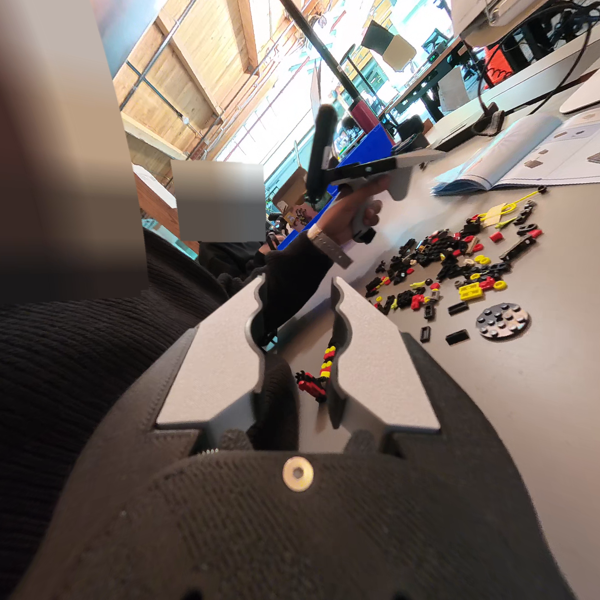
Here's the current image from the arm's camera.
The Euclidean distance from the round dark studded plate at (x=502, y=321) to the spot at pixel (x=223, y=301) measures 37 centimeters.
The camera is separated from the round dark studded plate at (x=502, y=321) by 18 centimeters.
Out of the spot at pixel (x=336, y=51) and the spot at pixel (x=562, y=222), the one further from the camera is the spot at pixel (x=336, y=51).
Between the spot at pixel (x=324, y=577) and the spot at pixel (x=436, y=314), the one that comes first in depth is the spot at pixel (x=324, y=577).
